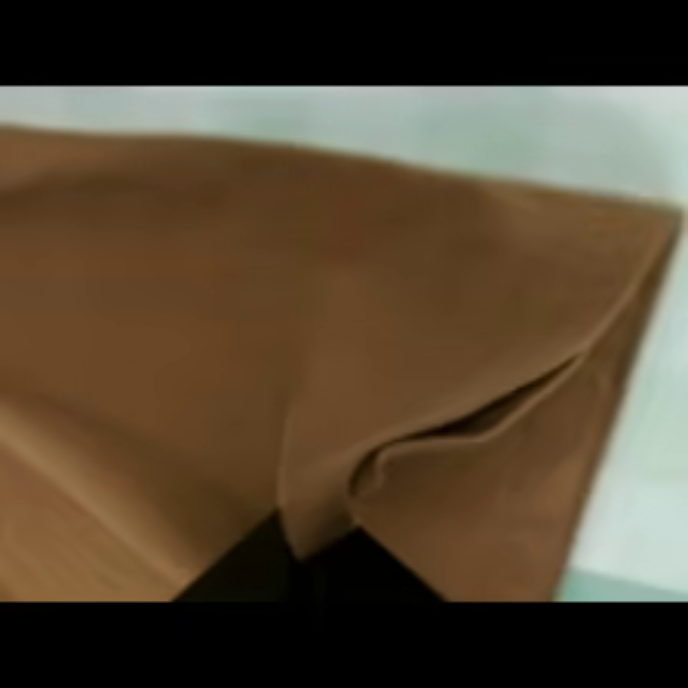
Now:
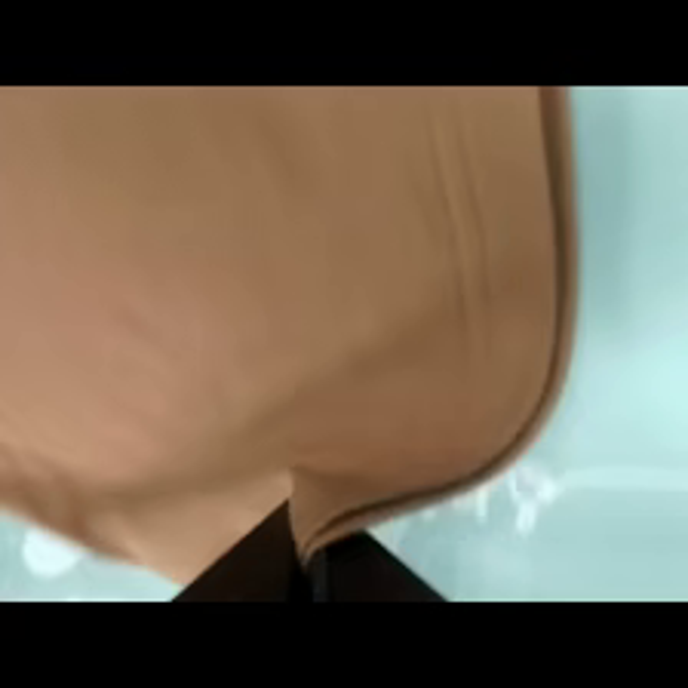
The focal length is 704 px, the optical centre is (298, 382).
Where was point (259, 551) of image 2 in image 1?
on the gripper
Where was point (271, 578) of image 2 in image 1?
on the gripper
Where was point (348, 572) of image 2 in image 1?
on the gripper
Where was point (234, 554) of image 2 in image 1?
on the gripper
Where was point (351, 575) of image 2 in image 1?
on the gripper
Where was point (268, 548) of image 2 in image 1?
on the gripper
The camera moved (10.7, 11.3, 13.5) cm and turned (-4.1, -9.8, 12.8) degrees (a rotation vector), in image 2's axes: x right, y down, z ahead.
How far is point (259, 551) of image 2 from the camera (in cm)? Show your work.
In image 1: it moves with the camera, so can't triangulate
Estimated depth: about 15.5 cm
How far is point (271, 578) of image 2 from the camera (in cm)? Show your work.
In image 1: it moves with the camera, so can't triangulate
Estimated depth: about 14.1 cm
